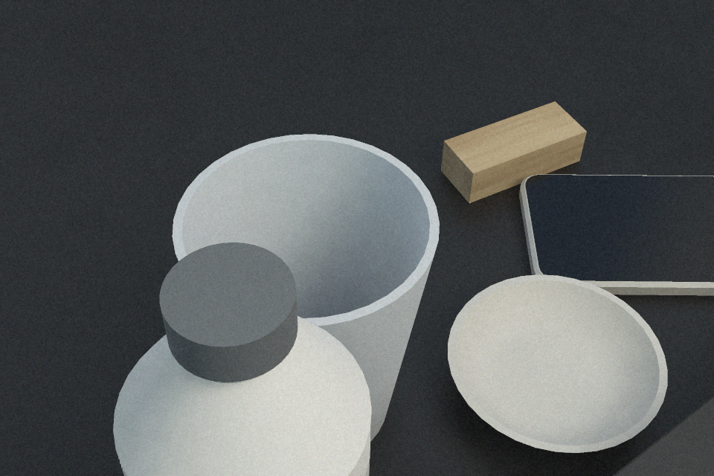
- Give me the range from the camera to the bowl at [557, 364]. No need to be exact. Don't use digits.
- Thirty-nine centimetres
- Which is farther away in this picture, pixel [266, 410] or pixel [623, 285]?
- Pixel [623, 285]
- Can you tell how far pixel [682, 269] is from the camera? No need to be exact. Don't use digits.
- Forty-one centimetres
